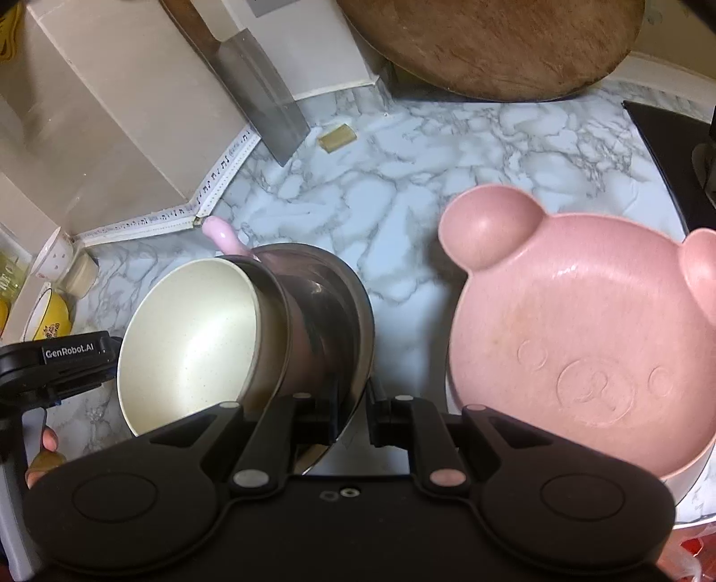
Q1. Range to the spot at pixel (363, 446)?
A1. It's 21.0cm away.

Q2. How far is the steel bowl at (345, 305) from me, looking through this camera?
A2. About 15.8cm from the camera.

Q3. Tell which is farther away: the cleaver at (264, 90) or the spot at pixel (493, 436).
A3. The cleaver at (264, 90) is deeper.

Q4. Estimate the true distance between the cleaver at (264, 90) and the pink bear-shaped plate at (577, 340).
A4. It's about 44.3cm.

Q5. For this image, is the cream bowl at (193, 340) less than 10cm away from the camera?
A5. Nope.

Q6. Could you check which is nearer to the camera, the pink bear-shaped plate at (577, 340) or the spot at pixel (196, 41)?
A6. The closer one is the pink bear-shaped plate at (577, 340).

